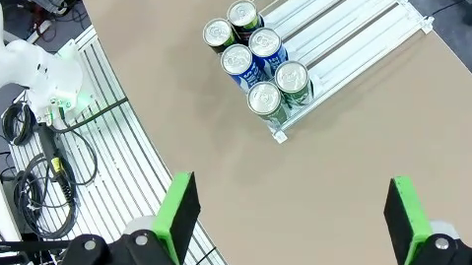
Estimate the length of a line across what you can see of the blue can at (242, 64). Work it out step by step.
True size ≈ 4.7 cm
Edges: (229, 74), (254, 57)
Size in the image = √((254 - 229)² + (74 - 57)²) = 30 px
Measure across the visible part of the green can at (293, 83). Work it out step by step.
True size ≈ 4.8 cm
Edges: (279, 88), (309, 79)
Size in the image = √((309 - 279)² + (88 - 79)²) = 31 px
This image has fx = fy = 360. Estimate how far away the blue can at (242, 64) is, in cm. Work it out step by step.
Distance = focal length · true size / size in the image = 360 · 4.7 / 30 = 56.4 cm
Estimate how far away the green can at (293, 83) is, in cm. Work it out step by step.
Distance = focal length · true size / size in the image = 360 · 4.8 / 31 = 55.7 cm
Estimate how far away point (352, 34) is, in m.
0.69
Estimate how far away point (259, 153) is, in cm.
66.1
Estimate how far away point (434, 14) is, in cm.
161.0
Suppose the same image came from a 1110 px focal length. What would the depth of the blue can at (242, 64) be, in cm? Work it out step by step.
Distance = focal length · true size / size in the image = 1110 · 4.7 / 30 = 173.9 cm
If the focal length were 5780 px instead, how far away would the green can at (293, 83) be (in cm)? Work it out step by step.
Distance = focal length · true size / size in the image = 5780 · 4.8 / 31 = 895.0 cm
